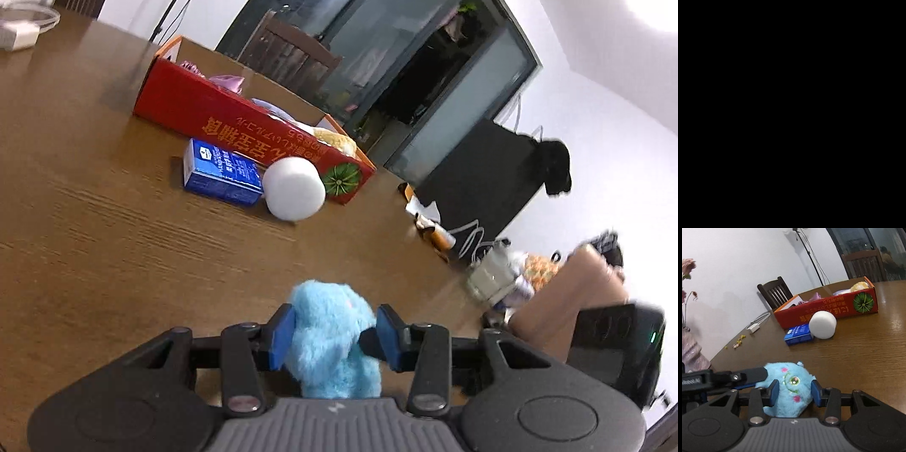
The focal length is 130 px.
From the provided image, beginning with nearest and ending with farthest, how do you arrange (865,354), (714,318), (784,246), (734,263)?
(865,354) → (714,318) → (734,263) → (784,246)

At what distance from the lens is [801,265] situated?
1.792m

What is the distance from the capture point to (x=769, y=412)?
0.380 ft

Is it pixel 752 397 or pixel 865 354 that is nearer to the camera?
pixel 752 397

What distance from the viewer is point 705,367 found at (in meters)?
0.508

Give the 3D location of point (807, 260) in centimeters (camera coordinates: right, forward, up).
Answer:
(20.7, 174.7, 127.6)

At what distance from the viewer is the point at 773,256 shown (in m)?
1.239

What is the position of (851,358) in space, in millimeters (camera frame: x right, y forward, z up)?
(99, 203, -31)

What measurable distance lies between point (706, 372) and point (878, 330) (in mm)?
300

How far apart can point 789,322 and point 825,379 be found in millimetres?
272

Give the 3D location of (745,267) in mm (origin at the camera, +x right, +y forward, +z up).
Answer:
(-412, 910, 630)

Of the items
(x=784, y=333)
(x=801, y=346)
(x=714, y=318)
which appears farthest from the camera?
(x=714, y=318)

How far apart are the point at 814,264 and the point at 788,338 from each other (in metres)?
1.694

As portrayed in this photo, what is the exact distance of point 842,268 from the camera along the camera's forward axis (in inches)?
64.77

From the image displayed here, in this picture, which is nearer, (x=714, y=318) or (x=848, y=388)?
(x=848, y=388)

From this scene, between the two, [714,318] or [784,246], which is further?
[784,246]

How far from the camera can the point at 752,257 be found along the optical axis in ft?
3.216

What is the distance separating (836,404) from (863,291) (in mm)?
302

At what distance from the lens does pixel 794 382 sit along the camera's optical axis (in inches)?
5.29

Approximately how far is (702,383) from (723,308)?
0.789 metres

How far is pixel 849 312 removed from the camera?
32.4cm

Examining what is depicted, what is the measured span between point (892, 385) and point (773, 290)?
1153 mm

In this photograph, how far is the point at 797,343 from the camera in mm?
329
